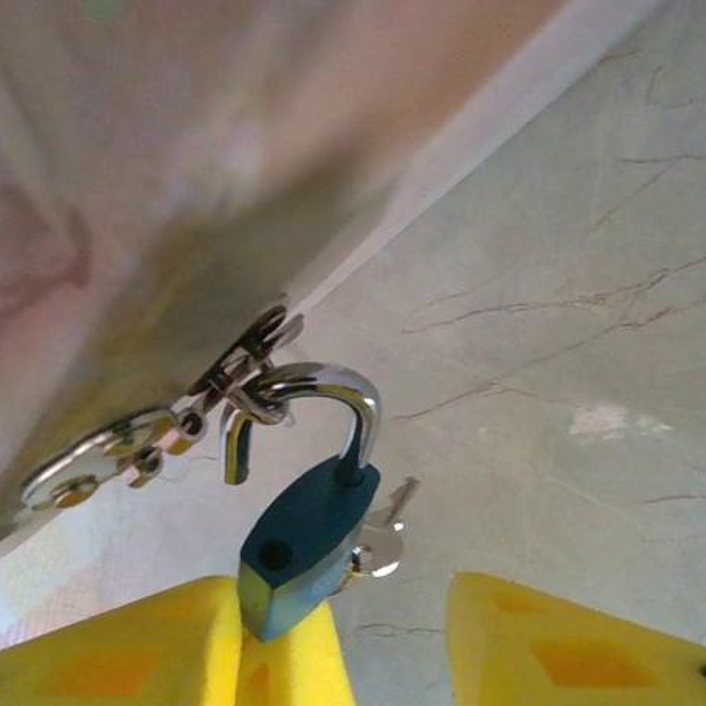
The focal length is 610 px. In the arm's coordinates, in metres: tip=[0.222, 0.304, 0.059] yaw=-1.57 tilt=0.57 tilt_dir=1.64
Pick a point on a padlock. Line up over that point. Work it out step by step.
Padlock: pixel (308, 536)
Spot straight below the gripper: (467, 444)
Offset right in the picture ~ -0.010 m
Offset up in the picture ~ 0.005 m (measured in the arm's xy plane; from this camera angle, the point appears below the landing spot)
Picture right, in the arm's axes = (cos(yaw), sin(yaw)) = (cos(-1.57), sin(-1.57)) = (0.001, -1.000)
Picture up, in the arm's axes = (-sin(yaw), cos(yaw)) = (1.000, 0.001)
Move = offset right * picture right + offset up * picture up = -0.010 * (0.001, -1.000) + 0.005 * (1.000, 0.001) = (0.005, 0.010) m
Target = tip + move = (0.222, 0.304) + (0.005, 0.010) = (0.227, 0.314) m
Distance to move = sqrt(0.005**2 + 0.010**2) = 0.011 m
Already lined up (within 0.02 m)? 0.011 < 0.02, so yes
